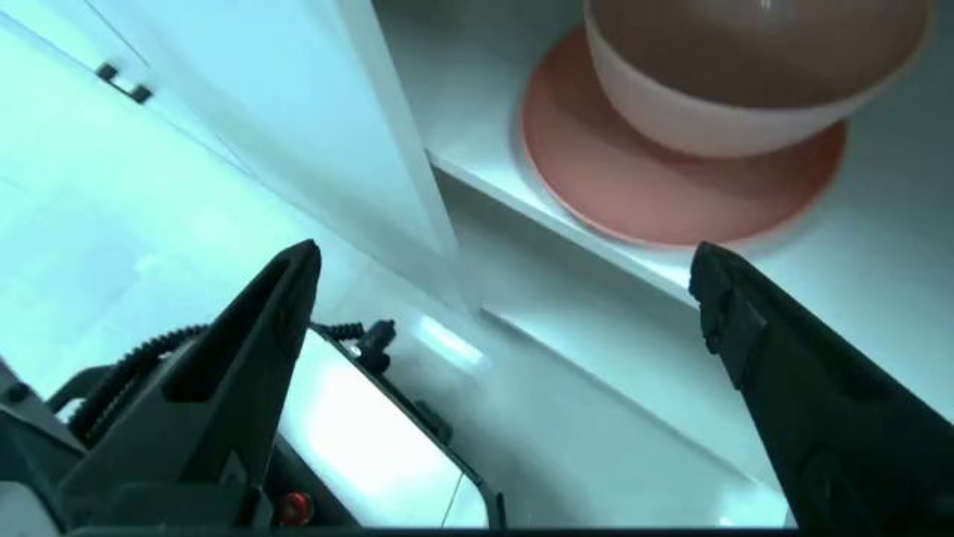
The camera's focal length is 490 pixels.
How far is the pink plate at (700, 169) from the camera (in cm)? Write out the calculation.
True span ~ 15.1 cm
Edges: (524, 108), (807, 207)
Span in the image = sqrt((807 - 524)**2 + (207 - 108)**2) = 300 px
Distance = focal length * true span / span in the image = 490 * 15.1 / 300 = 24.7 cm
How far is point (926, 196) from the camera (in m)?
0.240
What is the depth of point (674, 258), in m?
0.246
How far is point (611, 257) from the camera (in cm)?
26.2
